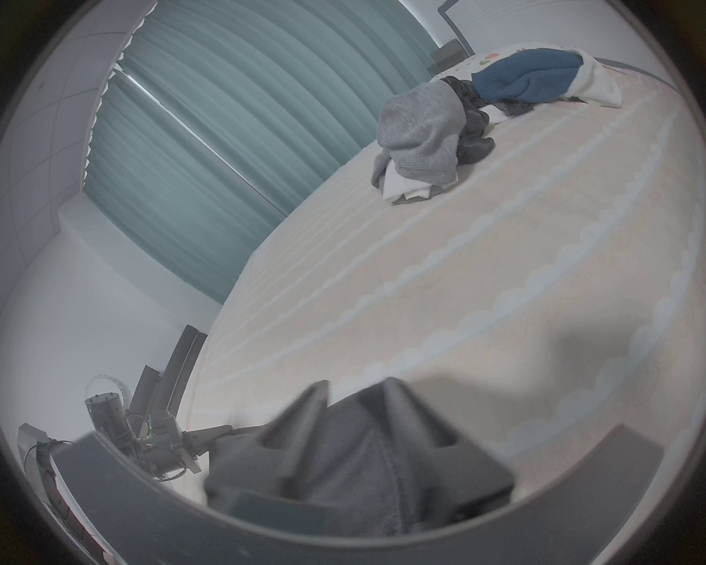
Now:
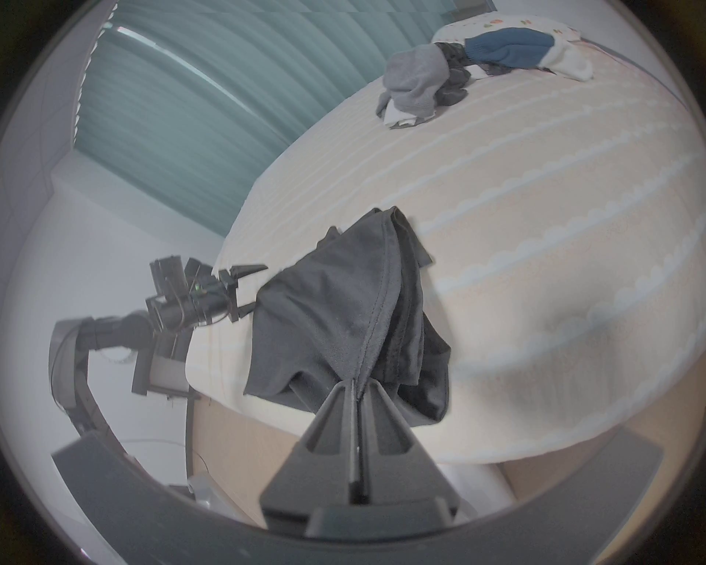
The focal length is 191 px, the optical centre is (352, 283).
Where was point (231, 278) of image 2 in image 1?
[178, 436]
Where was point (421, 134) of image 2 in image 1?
[445, 214]
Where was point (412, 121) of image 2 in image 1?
[424, 193]
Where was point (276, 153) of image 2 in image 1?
[274, 225]
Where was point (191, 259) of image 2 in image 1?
[188, 327]
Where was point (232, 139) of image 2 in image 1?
[231, 209]
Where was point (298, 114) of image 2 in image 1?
[294, 185]
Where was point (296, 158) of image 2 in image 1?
[287, 236]
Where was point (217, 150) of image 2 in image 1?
[216, 219]
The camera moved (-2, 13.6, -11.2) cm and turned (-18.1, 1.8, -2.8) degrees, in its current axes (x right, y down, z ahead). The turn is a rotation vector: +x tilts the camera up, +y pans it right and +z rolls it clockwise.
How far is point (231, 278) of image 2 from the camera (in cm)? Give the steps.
In image 1: (178, 436)
Lens distortion: too large to triangulate
Depth ≈ 29.6 cm
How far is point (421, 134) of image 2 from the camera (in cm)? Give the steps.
In image 1: (445, 214)
Lens distortion: too large to triangulate
Depth ≈ 27.8 cm
